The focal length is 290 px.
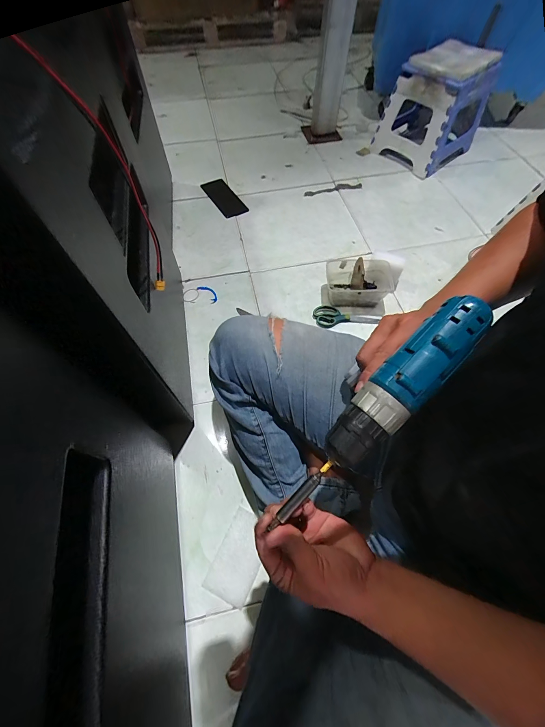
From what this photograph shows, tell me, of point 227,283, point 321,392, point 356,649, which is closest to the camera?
point 356,649

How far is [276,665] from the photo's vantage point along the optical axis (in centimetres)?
35.2

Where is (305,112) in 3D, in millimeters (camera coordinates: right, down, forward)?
(170, -1288, 1505)

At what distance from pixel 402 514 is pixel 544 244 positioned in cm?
38.2

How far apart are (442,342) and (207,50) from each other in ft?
7.636

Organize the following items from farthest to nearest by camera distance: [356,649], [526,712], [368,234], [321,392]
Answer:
[368,234], [321,392], [356,649], [526,712]

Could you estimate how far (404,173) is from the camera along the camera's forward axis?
3.933 ft

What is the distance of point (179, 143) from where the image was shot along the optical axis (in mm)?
1373

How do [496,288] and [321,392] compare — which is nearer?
[496,288]

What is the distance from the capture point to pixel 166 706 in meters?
0.541

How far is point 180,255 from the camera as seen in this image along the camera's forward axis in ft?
3.179

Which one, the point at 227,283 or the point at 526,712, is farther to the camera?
the point at 227,283

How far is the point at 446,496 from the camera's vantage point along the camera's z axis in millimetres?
307

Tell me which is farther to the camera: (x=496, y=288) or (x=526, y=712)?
(x=496, y=288)

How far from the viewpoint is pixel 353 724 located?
289mm

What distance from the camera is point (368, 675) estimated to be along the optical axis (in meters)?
0.313

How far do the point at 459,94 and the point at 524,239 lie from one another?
1.058m

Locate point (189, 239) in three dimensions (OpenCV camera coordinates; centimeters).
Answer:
(-28.9, -42.8, 101.6)

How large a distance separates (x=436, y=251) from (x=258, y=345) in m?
0.824

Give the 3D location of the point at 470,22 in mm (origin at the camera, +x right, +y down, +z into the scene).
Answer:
(785, -1353, 1163)

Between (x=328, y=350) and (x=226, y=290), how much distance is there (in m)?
0.503

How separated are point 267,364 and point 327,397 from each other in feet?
0.368

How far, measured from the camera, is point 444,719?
291 mm
